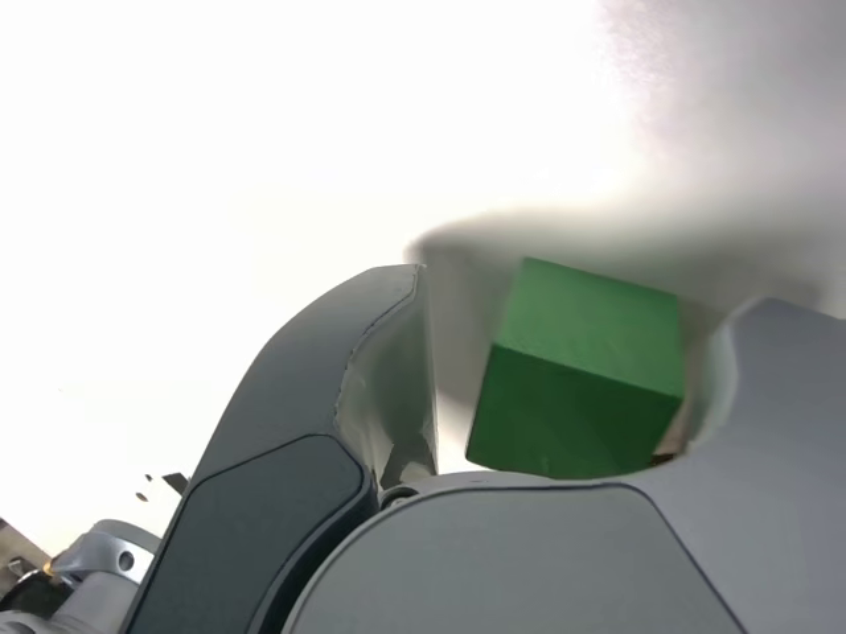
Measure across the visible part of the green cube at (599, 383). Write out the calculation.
Actual size ≈ 3.8 cm
Endpoints: (487, 357), (681, 402)
Apparent size = √((681 − 487)² + (402 − 357)²) = 199 px
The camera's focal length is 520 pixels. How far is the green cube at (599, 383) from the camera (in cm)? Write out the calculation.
Depth = focal length × actual size ÷ apparent size = 520 × 3.8 ÷ 199 = 9.9 cm
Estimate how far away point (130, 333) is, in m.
0.222
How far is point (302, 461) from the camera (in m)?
0.071
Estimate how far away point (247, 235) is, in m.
0.168
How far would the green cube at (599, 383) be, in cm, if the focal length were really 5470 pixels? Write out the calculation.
Depth = focal length × actual size ÷ apparent size = 5470 × 3.8 ÷ 199 = 104.5 cm
